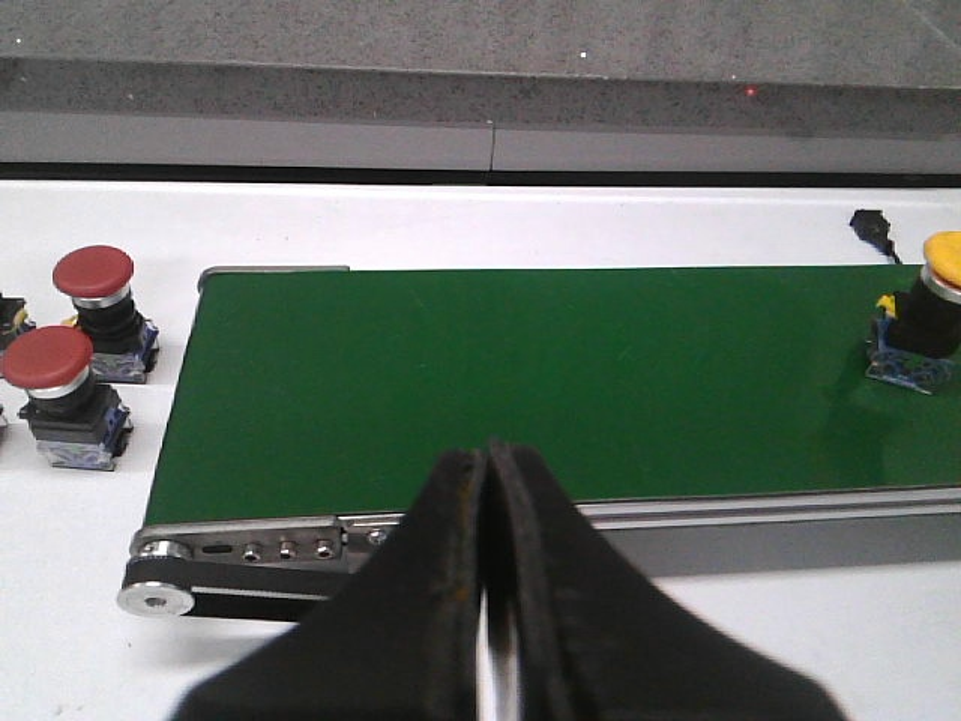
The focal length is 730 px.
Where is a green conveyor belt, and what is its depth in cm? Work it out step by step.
Location: (662, 382)
Edges: (176, 398), (864, 365)
Apparent size = √((864 − 176)² + (398 − 365)²) = 689 px
Physical size ≈ 33.7 cm
Distance = focal length × physical size ÷ apparent size = 730 × 33.7 ÷ 689 = 35.7 cm
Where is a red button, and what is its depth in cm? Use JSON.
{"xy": [95, 271], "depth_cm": 37.9}
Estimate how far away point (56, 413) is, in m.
0.353
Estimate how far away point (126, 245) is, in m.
0.507
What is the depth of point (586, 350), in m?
0.375
